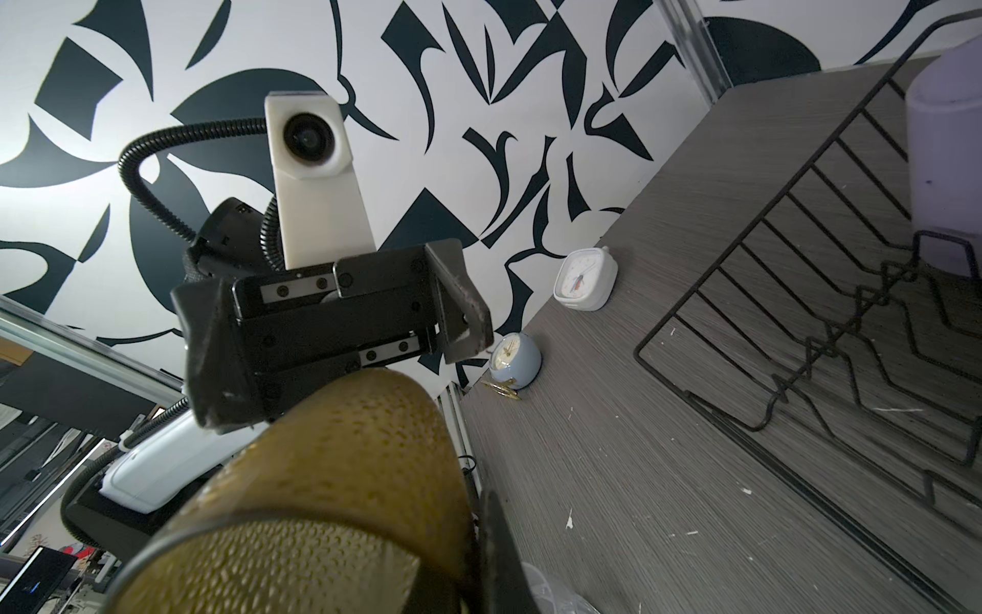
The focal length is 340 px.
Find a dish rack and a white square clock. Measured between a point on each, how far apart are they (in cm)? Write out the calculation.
Dish rack: pixel (809, 265), depth ≈ 34.3 cm
White square clock: pixel (588, 271), depth ≈ 54.4 cm
Difference in the image plane ≈ 15.3 cm
Depth difference = 54.4 − 34.3 = 20.1 cm
Distance = √(difference in the image plane² + depth difference²) = √(15.3² + 20.1²) = 25.3 cm
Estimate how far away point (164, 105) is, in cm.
47.8
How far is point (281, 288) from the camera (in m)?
0.184
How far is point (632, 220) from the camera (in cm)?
58.7
